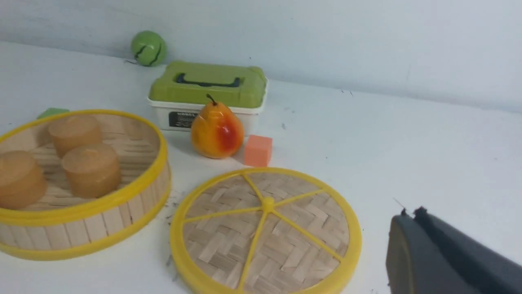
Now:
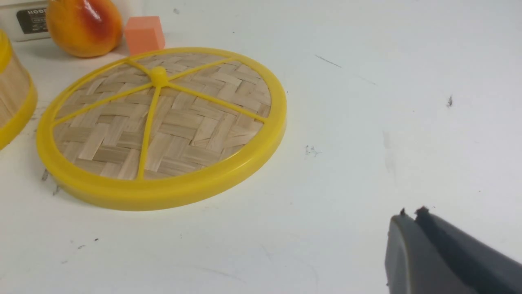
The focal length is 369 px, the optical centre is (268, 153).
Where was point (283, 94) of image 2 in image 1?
[360, 236]
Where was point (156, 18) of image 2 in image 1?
[270, 139]
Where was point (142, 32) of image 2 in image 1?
[258, 150]
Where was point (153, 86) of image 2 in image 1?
[261, 210]
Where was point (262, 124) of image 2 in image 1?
[339, 262]
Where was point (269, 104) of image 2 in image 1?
[347, 244]
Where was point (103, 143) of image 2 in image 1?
[218, 251]
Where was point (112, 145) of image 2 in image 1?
[224, 254]
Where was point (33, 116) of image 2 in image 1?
[166, 204]
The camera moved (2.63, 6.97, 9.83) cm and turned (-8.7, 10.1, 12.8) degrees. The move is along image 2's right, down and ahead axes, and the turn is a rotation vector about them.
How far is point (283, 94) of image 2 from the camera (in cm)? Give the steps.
In image 1: (360, 236)
Lens distortion: small
With the camera's turn undone = (360, 236) rotated by (8.7, -10.1, -12.8) degrees = (302, 163)
Disparity in y = 163 - 94 = 69 px
Pixels from centre = 163 - 153 = 10 px
Depth = (focal length · move down - pixels from centre · move ahead) / disparity = (369 · 6.97 - 10 · 9.83) / 69 = (2571.93 - 98.3) / 69 = 2473.63 / 69 = 35.8 cm
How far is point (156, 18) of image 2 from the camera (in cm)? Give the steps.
In image 1: (270, 139)
Lens distortion: small
With the camera's turn undone = (270, 139) rotated by (8.7, -10.1, -12.8) degrees = (195, 89)
Disparity in y = 89 - 18 = 71 px
Pixels from centre = 89 - 153 = -64 px
Depth = (focal length · move down - pixels from centre · move ahead) / disparity = (369 · 6.97 - (-64) · 9.83) / 71 = (2571.93 - (-629.12)) / 71 = 3201.05 / 71 = 45.1 cm
